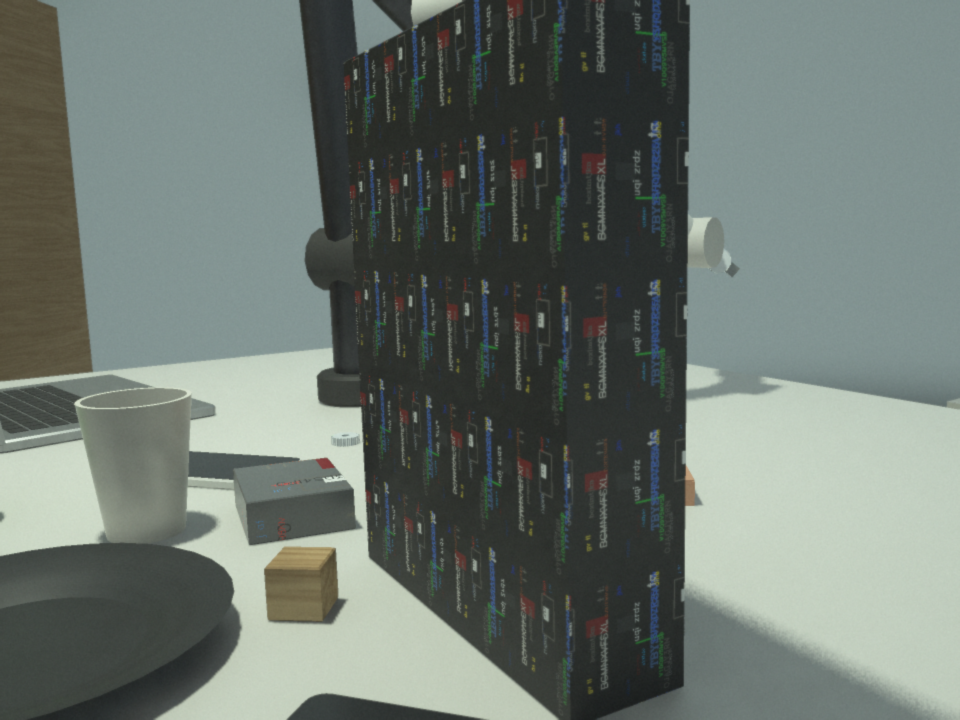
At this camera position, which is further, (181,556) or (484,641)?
(181,556)

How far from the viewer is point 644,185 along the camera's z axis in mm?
323

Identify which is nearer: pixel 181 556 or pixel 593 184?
pixel 593 184

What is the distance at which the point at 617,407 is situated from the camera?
33.0 centimetres

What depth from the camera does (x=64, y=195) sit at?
527.9 centimetres

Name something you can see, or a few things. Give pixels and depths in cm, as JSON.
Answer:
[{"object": "block", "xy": [301, 584], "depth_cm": 43.5}, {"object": "box", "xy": [293, 500], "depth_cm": 55.4}]

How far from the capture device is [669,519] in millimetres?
350

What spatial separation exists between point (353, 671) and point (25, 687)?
5.60 inches

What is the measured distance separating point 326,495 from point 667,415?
0.289 meters

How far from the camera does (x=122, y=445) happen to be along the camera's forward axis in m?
0.537

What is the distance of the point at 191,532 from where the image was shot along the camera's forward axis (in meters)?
0.575

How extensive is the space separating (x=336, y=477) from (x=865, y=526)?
1.154 ft

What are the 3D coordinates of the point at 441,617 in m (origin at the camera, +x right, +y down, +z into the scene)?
(-0.020, 0.131, 0.436)

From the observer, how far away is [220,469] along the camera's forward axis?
27.43 inches

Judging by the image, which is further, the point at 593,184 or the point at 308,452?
the point at 308,452

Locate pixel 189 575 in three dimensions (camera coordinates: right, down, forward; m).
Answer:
(-0.158, 0.117, 0.465)

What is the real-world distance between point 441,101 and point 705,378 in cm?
77.7

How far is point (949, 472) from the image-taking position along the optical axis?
26.01 inches
